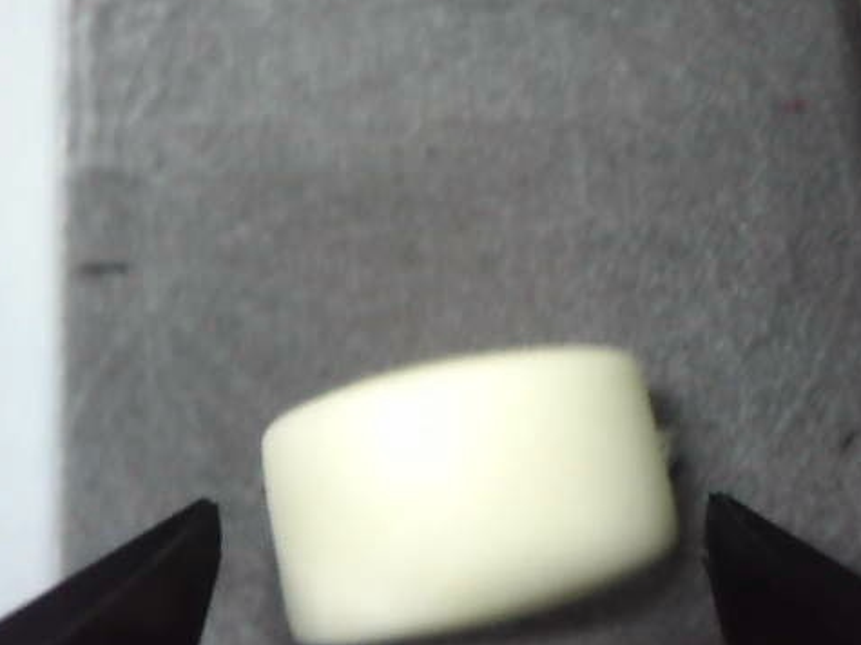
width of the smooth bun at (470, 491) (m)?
0.038 m

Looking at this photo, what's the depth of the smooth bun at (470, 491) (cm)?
11.4 cm

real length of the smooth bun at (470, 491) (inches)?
2.5 in

